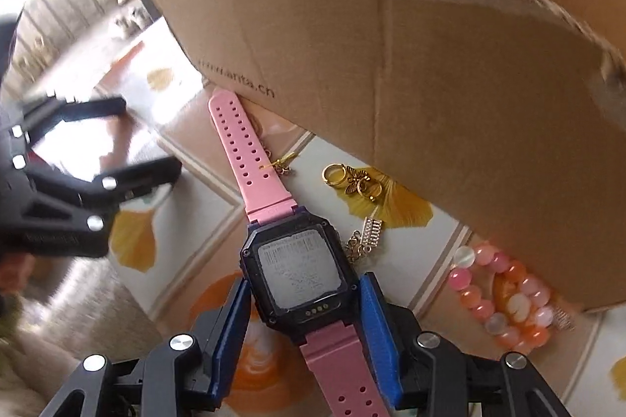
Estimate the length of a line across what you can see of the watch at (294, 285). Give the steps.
True size ≈ 4.0 cm
Endpoints: (256, 303), (348, 262)
Apparent size = √((348 - 256)² + (303 - 262)²) = 101 px
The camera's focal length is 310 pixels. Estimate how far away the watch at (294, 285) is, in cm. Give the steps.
Depth = focal length × true size / apparent size = 310 × 4.0 / 101 = 12.3 cm
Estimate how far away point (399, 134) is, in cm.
11.5
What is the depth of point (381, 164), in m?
0.144
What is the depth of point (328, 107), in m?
0.135
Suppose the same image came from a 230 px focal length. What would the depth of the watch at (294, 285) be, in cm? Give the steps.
Depth = focal length × true size / apparent size = 230 × 4.0 / 101 = 9.1 cm
